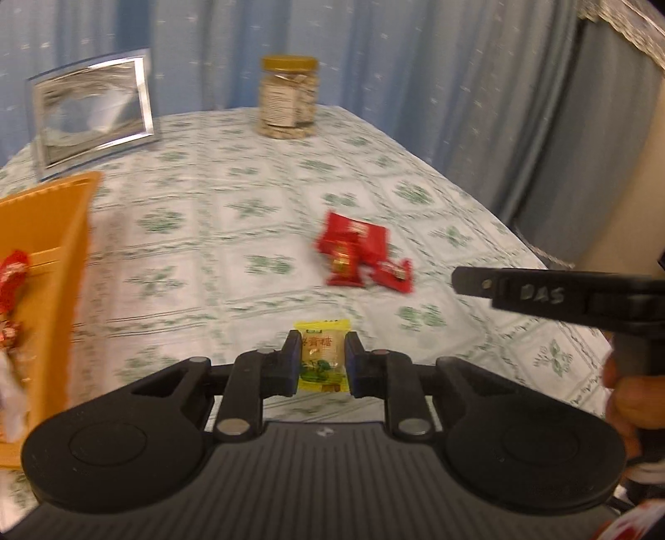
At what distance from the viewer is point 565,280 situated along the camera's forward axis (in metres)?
0.10

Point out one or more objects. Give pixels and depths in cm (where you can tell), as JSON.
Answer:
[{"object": "gold lid", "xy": [289, 64], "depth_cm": 40.2}, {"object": "yellow candy packet", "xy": [323, 360], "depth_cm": 13.2}, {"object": "orange box", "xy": [50, 258]}]

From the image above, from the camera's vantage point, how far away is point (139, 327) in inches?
7.55

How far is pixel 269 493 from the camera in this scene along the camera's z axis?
4.2 centimetres

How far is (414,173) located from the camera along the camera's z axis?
1.351 feet

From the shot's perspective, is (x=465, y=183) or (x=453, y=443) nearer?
(x=453, y=443)

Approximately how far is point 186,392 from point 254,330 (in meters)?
0.14

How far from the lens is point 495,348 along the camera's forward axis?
212 mm

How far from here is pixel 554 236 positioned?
971 mm

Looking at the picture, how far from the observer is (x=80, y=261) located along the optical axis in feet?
0.66

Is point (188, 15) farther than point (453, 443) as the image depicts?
Yes

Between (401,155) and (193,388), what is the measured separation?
0.46 meters

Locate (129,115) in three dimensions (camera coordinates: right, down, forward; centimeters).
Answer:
(-30.4, -23.0, 37.4)

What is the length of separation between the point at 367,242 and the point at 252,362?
0.19 m

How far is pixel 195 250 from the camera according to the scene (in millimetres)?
259

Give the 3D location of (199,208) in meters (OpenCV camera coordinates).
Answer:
(-0.132, -0.057, 0.305)

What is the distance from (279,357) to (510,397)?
0.253ft

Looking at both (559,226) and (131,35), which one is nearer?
(131,35)
